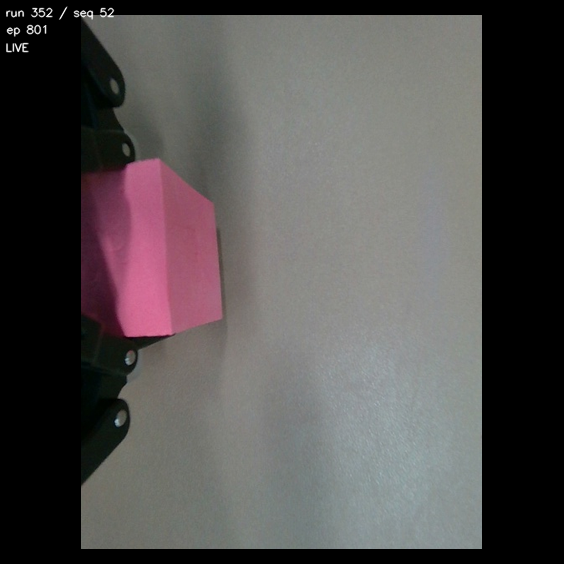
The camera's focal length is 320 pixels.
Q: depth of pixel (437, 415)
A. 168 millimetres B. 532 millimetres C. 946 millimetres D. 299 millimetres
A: A
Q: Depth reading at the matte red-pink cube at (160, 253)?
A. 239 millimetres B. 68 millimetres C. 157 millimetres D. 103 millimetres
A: D
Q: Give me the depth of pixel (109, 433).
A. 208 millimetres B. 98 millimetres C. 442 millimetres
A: B
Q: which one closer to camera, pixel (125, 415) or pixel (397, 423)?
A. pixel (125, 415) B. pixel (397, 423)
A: A
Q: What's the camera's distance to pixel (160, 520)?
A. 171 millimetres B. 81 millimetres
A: A
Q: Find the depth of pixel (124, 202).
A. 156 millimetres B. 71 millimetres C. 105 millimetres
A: C
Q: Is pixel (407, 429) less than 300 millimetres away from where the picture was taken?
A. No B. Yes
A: B
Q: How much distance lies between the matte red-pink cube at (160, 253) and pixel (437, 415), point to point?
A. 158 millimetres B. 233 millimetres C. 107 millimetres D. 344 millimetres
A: A
